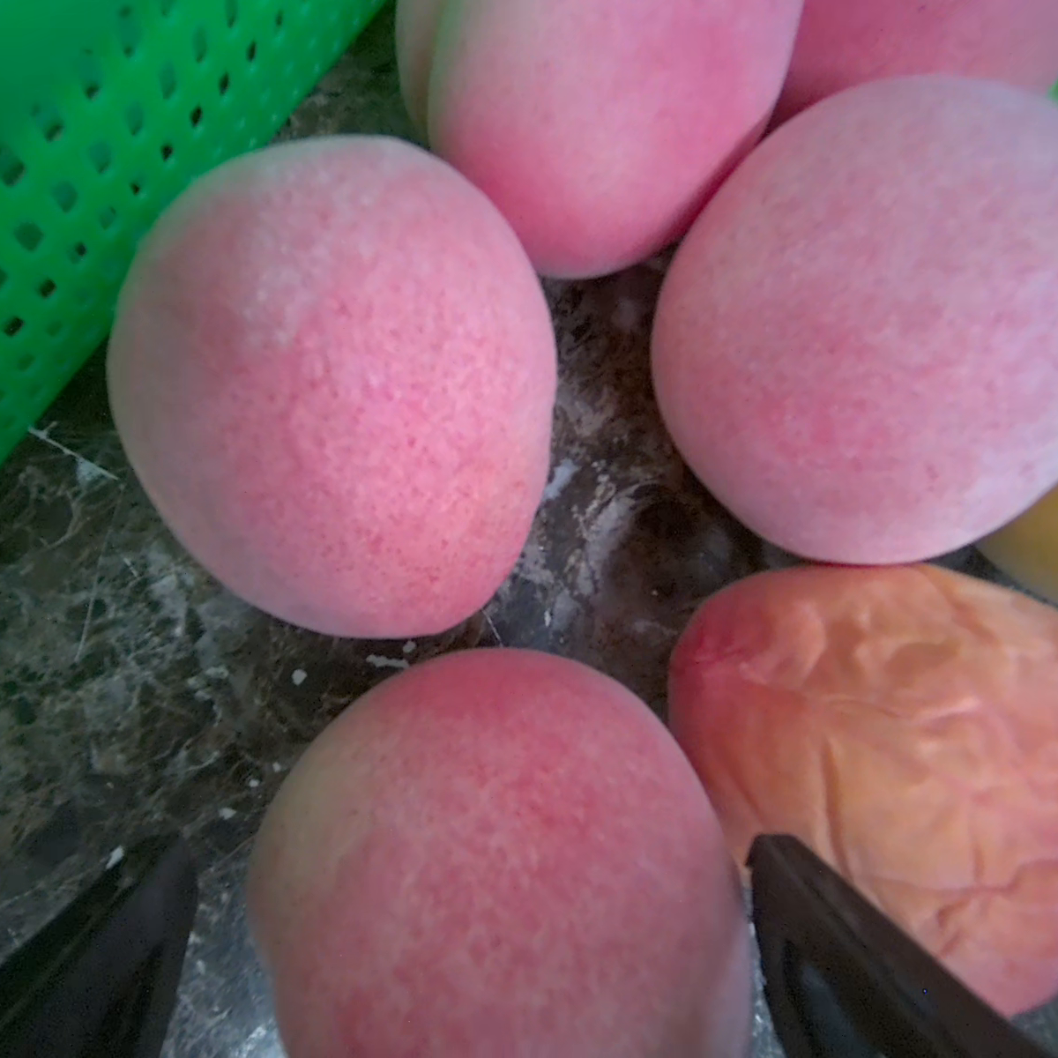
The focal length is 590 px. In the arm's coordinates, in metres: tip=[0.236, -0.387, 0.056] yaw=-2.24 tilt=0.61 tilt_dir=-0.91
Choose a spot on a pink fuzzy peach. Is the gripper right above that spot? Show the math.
Pink fuzzy peach: pixel (496, 842)
Going straight down, the gripper lands at: (468, 860)
Error right in the picture: about -0.001 m
Error up in the picture: about 0.011 m
Picture right, in the arm's axes = (cos(yaw), sin(yaw)) = (cos(-2.24), sin(-2.24)) = (-0.620, -0.784)
Picture up, in the arm's axes = (-sin(yaw), cos(yaw)) = (0.784, -0.620)
Move = error right * picture right + error up * picture up = -0.001 * (-0.620, -0.784) + 0.011 * (0.784, -0.620) = (0.009, -0.006) m
Target = tip + move = (0.236, -0.387) + (0.009, -0.006) = (0.245, -0.393) m
Distance to move = sqrt(0.009^2 + (-0.006)^2) = 0.011 m
Lined up (within 0.02 m)? 0.011 < 0.02, so yes
